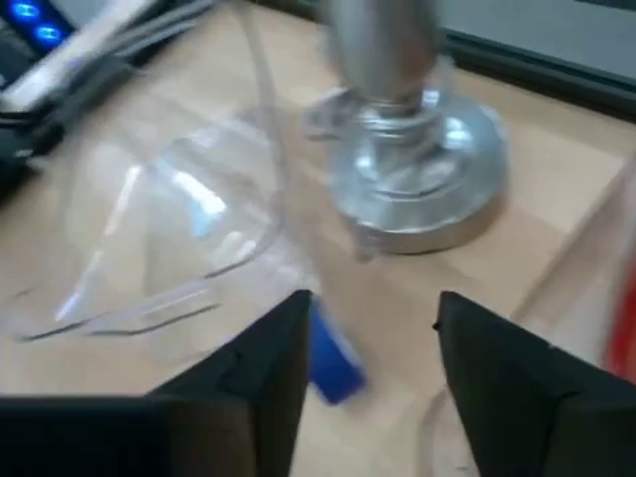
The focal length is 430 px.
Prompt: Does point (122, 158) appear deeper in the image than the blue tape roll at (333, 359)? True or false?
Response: True

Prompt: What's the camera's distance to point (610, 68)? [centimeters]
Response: 30.5 centimeters

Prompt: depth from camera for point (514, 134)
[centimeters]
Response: 32.0 centimeters

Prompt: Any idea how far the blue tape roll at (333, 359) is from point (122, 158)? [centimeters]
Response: 34.3 centimeters

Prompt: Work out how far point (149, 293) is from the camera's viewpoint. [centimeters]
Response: 35.9 centimeters

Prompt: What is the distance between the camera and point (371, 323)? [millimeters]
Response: 291 millimeters

